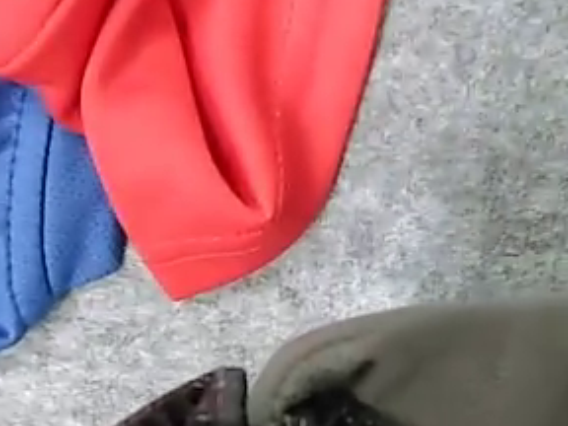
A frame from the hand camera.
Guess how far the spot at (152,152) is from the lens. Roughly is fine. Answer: 16 centimeters
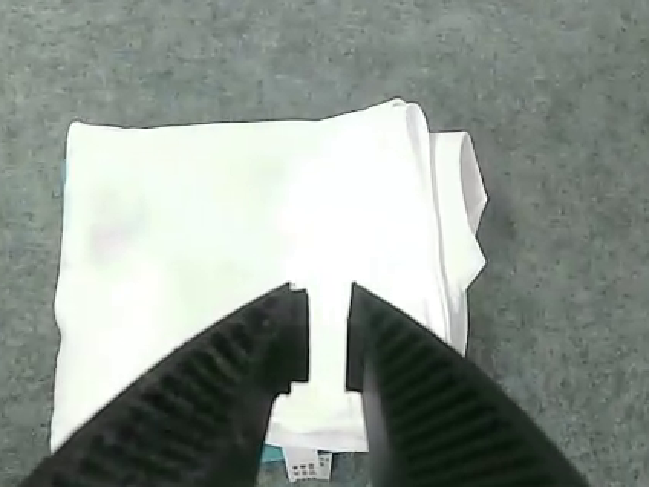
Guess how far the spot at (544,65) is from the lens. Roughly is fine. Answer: 35 centimeters
